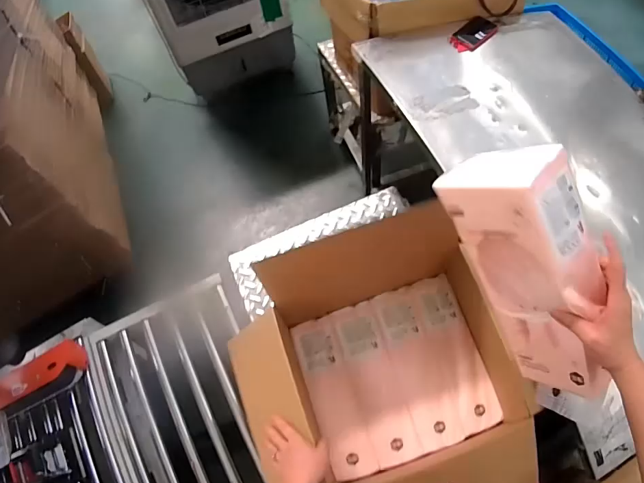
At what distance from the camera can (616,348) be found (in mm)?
388

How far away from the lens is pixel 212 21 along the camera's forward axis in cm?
162.5

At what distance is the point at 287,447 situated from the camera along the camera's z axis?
61.5 centimetres

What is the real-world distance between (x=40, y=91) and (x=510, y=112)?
147.4 cm

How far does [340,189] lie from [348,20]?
0.789 m

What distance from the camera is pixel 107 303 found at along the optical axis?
67.96 inches

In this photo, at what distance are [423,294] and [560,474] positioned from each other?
56.0 cm

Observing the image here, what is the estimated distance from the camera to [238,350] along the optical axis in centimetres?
75.9

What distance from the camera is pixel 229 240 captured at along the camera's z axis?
167.4 cm

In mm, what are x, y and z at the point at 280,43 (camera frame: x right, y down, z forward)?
(-190, -978, 1910)

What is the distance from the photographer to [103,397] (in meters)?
0.957

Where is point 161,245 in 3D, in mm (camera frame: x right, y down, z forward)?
(-676, 7, 1705)

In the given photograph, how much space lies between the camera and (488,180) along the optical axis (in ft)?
1.394

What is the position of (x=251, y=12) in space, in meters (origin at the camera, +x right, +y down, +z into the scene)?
(-0.295, -1.023, 1.658)

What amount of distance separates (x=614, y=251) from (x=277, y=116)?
6.155 ft

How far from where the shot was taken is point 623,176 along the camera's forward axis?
2.562ft

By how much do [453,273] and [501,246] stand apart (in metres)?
0.423
